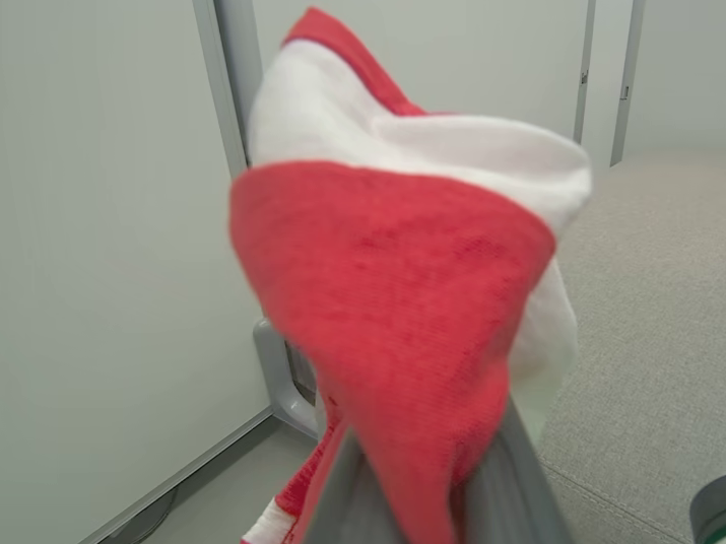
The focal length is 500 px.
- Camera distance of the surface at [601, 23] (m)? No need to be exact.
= 1.16
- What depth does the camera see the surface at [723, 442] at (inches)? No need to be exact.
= 13
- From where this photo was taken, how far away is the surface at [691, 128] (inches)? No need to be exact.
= 44
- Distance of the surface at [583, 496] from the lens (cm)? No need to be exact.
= 34
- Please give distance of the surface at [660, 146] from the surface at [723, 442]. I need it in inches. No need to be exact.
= 43
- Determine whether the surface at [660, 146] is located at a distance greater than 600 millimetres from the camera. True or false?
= True
